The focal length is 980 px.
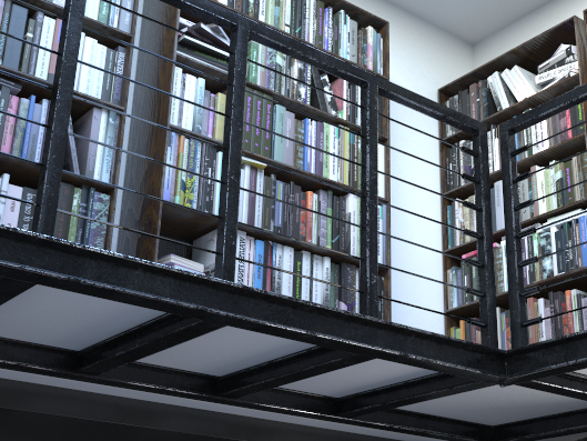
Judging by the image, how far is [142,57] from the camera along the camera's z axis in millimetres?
3759

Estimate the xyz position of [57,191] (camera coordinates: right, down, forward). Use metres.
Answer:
(-0.56, -0.07, 2.39)

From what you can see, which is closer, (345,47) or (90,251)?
(90,251)

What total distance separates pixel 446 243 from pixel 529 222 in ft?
1.67

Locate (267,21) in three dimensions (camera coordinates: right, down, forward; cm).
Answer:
(-10, -79, 391)

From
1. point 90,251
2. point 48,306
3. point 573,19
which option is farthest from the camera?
point 573,19

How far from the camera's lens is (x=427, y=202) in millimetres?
4573

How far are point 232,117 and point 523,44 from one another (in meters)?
2.11

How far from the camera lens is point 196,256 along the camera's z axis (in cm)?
355

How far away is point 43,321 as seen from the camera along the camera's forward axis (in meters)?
2.92

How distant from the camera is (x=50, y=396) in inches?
131

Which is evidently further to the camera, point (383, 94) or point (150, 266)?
point (383, 94)

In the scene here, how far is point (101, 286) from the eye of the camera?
2.36m

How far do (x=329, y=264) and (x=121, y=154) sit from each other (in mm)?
916

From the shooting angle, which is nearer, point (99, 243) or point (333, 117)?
point (99, 243)

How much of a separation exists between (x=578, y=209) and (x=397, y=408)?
109cm

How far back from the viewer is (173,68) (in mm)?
3514

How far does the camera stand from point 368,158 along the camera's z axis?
3067mm

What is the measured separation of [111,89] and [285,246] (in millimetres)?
836

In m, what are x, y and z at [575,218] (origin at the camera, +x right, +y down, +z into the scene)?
(1.15, -0.01, 3.94)

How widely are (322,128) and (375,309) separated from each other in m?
1.18

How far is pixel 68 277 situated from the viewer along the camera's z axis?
2318 millimetres

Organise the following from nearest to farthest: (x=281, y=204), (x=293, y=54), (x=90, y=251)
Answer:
(x=90, y=251) < (x=293, y=54) < (x=281, y=204)
